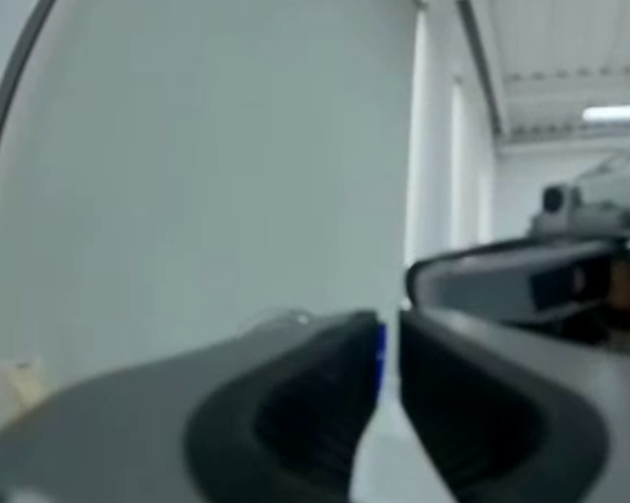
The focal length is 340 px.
what is distance of pixel (376, 273) to the camera
Answer in mm.
1325 millimetres
Tell me the distance between the camera and pixel (208, 238). Answer in mm.
661 millimetres
Estimate the camera's range to pixel (139, 106). Answer in mm.
490 millimetres
What is the distance between the camera and pixel (146, 318)? Answer in mm.
555 millimetres
How far off is pixel (220, 325) from pixel (146, 318)? Answer in mm.
176 millimetres
Now find how far pixel (376, 273) is from pixel (465, 99). Answer in mm.
1916 millimetres
What's the length of the vector from pixel (249, 101) to pixel (208, 238)? Answer in mm.
301 millimetres
